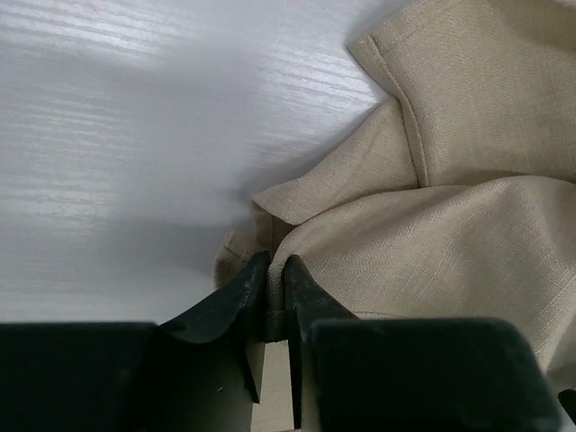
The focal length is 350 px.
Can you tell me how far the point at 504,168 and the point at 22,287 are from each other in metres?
0.215

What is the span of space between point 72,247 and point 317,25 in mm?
129

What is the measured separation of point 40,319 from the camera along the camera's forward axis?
144mm

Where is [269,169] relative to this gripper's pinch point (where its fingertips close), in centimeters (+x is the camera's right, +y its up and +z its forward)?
(-0.3, 3.8, 0.0)

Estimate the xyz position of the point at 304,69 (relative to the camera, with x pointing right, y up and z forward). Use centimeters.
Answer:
(0.6, 6.0, 14.0)

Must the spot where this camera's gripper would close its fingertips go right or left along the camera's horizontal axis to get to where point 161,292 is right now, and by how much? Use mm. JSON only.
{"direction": "left", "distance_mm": 51}

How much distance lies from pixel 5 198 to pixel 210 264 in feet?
0.258

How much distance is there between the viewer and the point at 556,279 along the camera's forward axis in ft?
0.476

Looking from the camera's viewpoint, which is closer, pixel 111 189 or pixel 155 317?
pixel 111 189

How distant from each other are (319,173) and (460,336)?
0.118 metres

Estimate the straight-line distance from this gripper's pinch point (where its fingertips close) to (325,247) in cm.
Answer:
2.1

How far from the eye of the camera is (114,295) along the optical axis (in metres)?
0.149

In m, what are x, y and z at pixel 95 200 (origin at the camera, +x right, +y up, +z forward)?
(-0.075, 0.008, 0.134)

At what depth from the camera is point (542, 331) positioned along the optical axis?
148mm

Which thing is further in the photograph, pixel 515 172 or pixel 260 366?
pixel 515 172

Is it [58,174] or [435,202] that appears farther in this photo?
[435,202]

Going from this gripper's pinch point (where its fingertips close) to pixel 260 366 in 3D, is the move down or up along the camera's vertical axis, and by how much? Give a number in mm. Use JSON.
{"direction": "down", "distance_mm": 36}

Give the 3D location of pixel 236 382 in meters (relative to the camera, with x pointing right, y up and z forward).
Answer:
(-0.011, -0.033, 0.072)

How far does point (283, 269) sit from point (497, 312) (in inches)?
4.06

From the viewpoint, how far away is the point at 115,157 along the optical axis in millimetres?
131

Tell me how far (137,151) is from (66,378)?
0.116m

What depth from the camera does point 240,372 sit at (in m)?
0.079

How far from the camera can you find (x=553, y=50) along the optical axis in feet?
0.490

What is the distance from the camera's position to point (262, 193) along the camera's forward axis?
146mm

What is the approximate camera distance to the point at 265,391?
0.575 feet
